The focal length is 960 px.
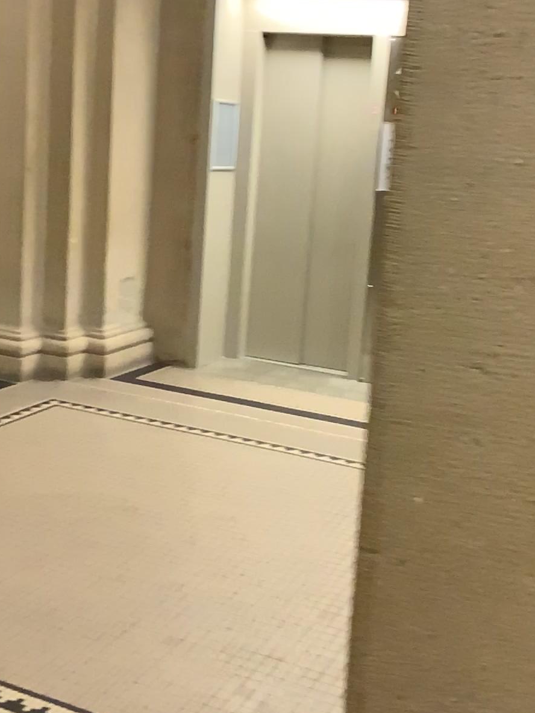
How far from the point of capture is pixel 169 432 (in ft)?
16.2

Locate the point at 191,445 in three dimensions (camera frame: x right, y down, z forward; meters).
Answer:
(-0.37, 0.43, 4.75)

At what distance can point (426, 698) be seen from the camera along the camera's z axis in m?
1.02

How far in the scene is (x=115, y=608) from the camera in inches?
124

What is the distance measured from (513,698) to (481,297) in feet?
1.33

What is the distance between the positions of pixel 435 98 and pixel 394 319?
0.22 m

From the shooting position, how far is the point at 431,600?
39.3 inches

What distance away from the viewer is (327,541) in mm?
3734

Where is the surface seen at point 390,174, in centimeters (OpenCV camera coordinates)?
(12, -18, 92)

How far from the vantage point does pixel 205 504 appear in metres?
4.04

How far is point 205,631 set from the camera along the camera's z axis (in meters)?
3.05

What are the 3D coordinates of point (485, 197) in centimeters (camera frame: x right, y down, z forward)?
(21, -15, 90)

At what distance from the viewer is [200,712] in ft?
8.66

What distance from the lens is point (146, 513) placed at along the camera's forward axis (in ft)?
12.8
